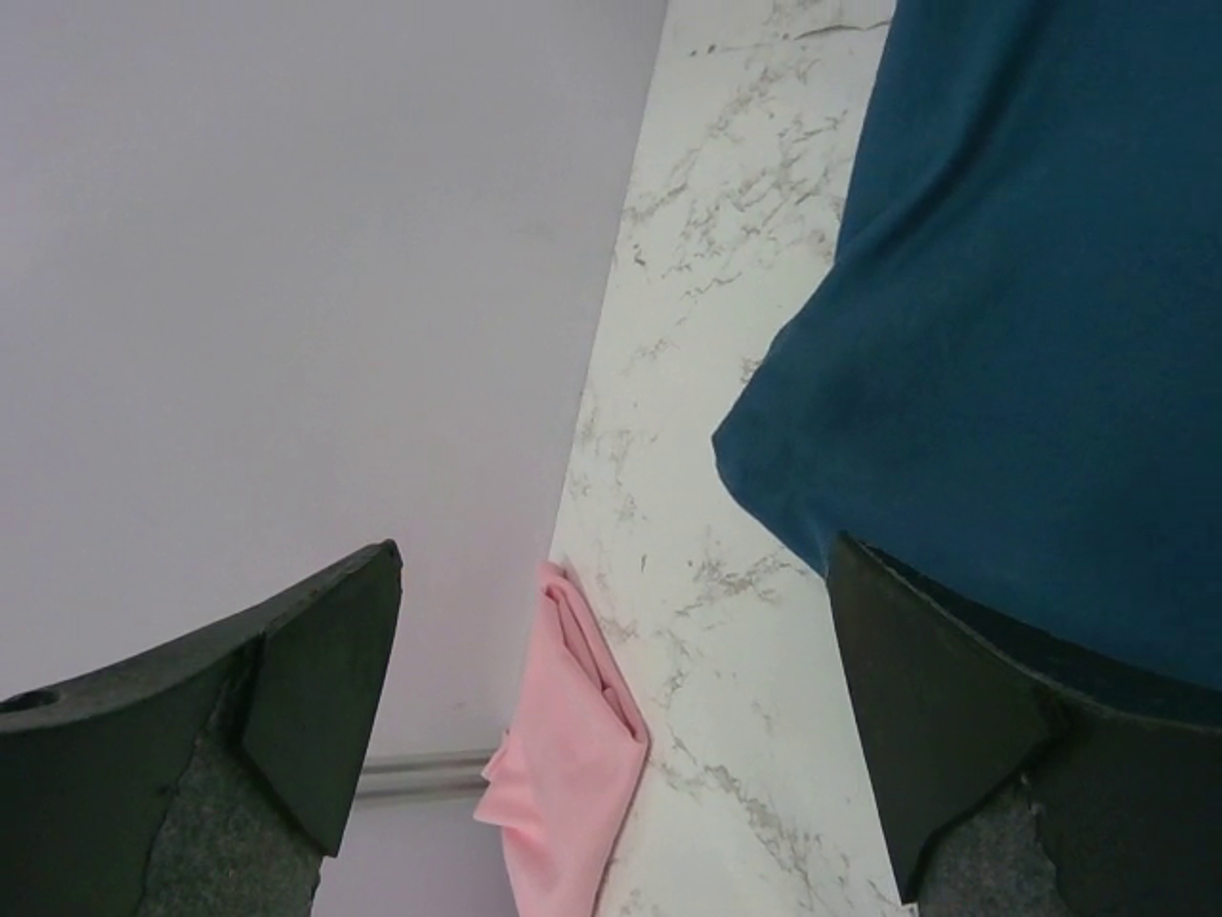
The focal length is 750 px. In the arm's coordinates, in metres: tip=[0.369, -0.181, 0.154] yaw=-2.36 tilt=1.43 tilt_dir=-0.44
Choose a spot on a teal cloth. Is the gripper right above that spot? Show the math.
Teal cloth: at (990, 396)
Spot straight below the gripper: (1101, 587)
Gap right in the image ≈ 0.012 m (measured in the arm's xy plane; from this camera angle, the point appears left of the landing spot)
Gap up in the image ≈ 0.043 m
Image right, in the arm's axes = (cos(yaw), sin(yaw)) = (cos(-2.36), sin(-2.36)) = (-0.710, -0.704)
Image up, in the arm's axes = (-sin(yaw), cos(yaw)) = (0.704, -0.710)
Move = gap right × image right + gap up × image up = 0.012 × (-0.710, -0.704) + 0.043 × (0.704, -0.710) = (0.022, -0.039) m
New position = tip + move = (0.369, -0.181) + (0.022, -0.039) = (0.391, -0.220) m
Distance to move = √(0.022² + (-0.039)²) = 0.045 m
Lined up (within 0.02 m)? 0.045 ≥ 0.02, so no
